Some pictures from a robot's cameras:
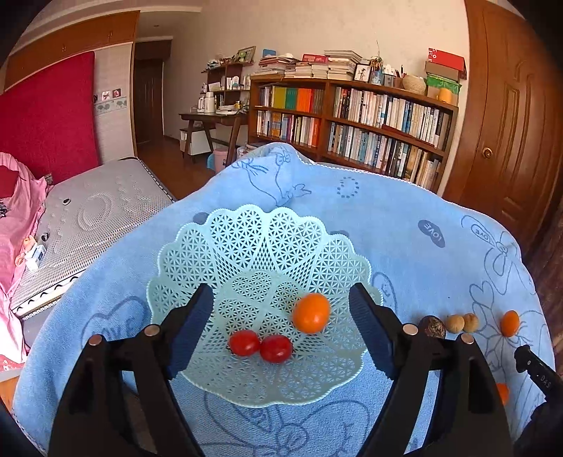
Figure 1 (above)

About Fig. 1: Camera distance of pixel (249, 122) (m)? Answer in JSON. {"estimate_m": 1.801}
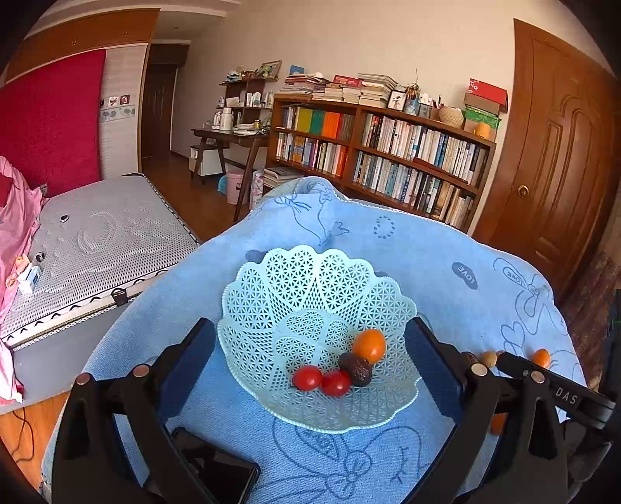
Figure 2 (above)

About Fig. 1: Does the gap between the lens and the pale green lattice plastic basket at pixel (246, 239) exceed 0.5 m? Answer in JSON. {"estimate": false}
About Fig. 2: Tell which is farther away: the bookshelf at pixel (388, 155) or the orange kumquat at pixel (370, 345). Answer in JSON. {"estimate": "bookshelf"}
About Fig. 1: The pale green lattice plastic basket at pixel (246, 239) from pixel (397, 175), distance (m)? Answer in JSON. {"estimate_m": 1.194}
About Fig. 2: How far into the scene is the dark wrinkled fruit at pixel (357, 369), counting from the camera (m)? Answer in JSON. {"estimate_m": 0.201}
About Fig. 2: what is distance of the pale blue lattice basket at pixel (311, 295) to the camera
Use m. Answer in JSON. {"estimate_m": 0.299}
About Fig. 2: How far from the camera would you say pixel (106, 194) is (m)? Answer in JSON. {"estimate_m": 1.277}
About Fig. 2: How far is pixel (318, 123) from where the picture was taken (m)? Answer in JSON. {"estimate_m": 1.566}
